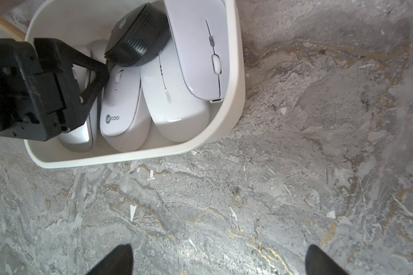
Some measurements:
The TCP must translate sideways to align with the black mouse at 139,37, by 7.0 cm to the left.
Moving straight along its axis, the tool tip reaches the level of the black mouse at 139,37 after 13.0 cm.
